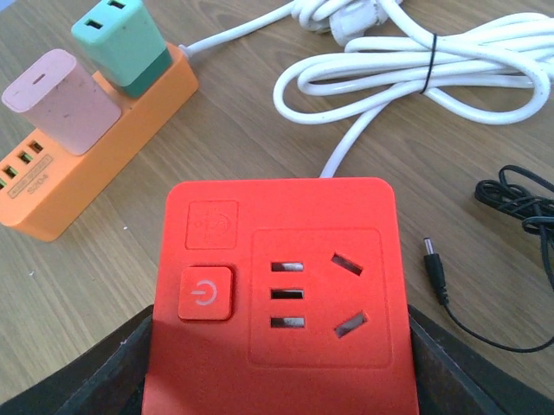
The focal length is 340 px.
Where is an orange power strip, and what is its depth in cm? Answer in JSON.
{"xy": [281, 304], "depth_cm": 7.7}
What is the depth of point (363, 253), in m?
0.080
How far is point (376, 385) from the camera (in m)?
0.070
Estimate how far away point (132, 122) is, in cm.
22.5
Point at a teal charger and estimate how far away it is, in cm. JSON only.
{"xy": [118, 34], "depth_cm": 18.6}
